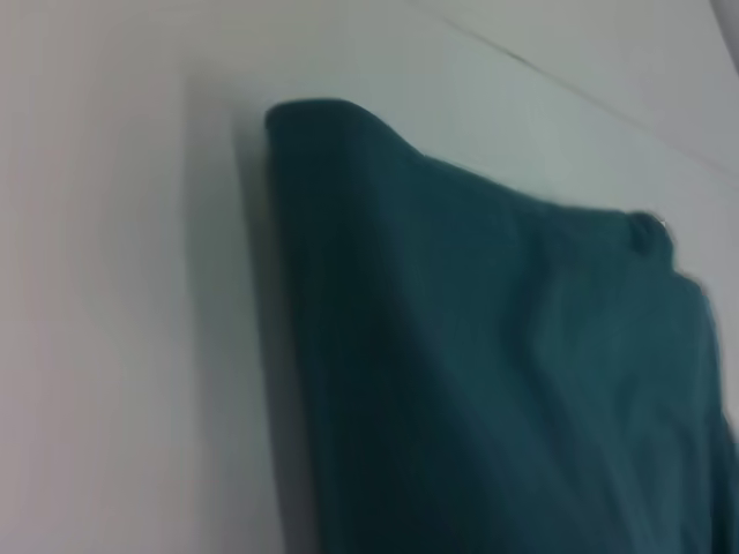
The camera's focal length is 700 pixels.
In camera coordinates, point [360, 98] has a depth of 28.4 centimeters.
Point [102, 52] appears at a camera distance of 21.0 centimeters.
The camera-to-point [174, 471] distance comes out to 17.9 centimeters.
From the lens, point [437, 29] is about 34.5 centimeters away.
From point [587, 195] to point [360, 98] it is 16.2 centimeters.
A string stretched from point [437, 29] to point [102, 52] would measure 18.4 centimeters.
